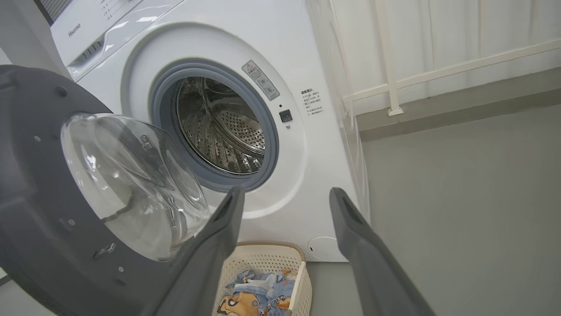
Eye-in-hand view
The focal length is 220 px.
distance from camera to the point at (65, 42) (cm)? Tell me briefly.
47 cm, roughly.
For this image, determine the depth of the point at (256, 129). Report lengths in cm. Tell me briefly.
The point at (256, 129) sits about 83 cm away.
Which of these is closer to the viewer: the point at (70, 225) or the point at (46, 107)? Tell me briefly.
Looks like the point at (70, 225).
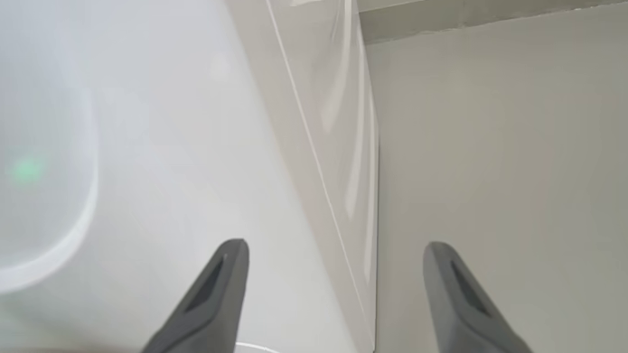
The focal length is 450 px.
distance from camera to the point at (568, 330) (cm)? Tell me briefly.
42 cm, roughly.
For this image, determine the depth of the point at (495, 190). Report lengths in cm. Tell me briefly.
The point at (495, 190) sits about 57 cm away.
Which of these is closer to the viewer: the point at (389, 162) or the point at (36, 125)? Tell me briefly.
Looks like the point at (36, 125).
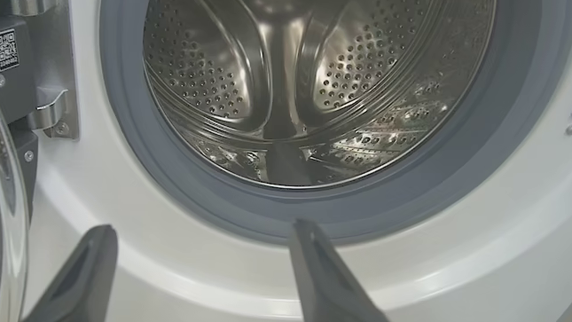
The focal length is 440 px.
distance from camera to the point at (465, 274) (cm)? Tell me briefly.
44 cm, roughly.
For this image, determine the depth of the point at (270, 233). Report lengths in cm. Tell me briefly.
The point at (270, 233) sits about 40 cm away.
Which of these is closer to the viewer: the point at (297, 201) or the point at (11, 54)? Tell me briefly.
Looks like the point at (11, 54).
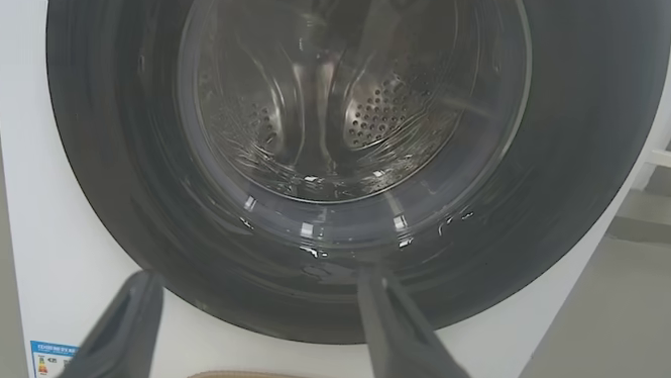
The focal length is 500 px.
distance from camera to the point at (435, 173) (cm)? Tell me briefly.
51 cm, roughly.
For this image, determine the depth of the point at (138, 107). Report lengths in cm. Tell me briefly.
The point at (138, 107) sits about 40 cm away.
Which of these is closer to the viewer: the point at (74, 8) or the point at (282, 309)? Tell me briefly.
Looks like the point at (74, 8).
